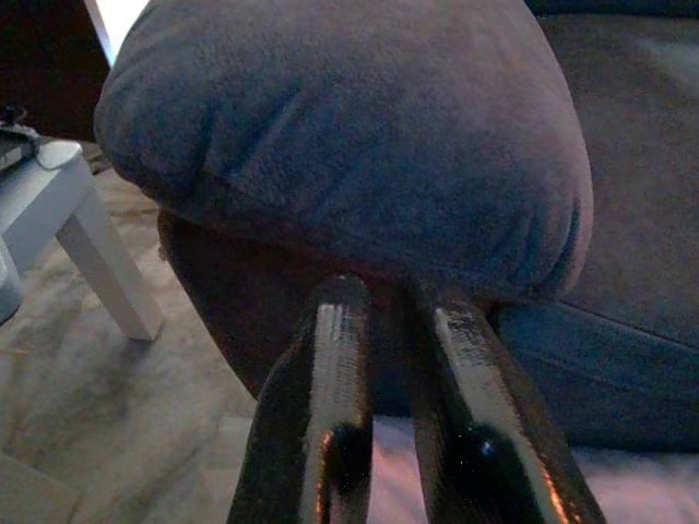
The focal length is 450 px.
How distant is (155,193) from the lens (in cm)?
20.0

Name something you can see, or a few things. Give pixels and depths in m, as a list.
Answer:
- white side table [75,218]: 0.518 m

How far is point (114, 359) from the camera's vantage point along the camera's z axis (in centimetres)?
71.0

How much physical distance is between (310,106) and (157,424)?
616 millimetres

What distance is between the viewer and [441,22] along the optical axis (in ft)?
0.645

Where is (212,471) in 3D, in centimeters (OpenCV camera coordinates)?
(-18.8, 28.7, 59.5)

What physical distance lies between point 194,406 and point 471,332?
671 millimetres

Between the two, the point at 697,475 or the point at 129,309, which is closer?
the point at 697,475

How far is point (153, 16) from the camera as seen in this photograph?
19.2 cm

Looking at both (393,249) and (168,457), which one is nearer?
(393,249)

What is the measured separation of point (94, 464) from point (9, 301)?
1.229 ft

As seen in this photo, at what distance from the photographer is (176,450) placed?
0.612 meters

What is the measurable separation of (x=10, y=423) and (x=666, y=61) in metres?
0.943

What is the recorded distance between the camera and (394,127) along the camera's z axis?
0.173 m

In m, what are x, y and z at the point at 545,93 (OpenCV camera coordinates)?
(0.094, -0.080, 0.210)

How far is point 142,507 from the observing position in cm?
56.3

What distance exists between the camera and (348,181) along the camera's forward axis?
0.584 ft

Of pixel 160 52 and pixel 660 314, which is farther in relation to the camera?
pixel 660 314
